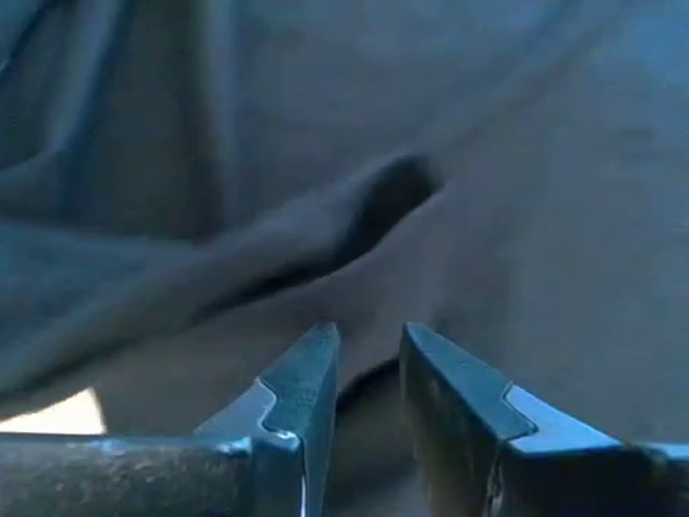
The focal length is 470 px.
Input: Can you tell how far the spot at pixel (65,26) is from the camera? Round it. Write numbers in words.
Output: nineteen centimetres
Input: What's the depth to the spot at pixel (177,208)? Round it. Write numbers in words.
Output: nineteen centimetres
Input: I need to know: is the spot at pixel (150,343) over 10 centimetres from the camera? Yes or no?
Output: yes
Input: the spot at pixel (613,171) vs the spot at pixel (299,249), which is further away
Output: the spot at pixel (613,171)
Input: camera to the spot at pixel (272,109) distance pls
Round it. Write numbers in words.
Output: twenty centimetres
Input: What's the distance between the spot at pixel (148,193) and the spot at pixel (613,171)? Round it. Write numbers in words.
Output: twenty-two centimetres
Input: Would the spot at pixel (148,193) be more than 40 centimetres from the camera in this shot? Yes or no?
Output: no
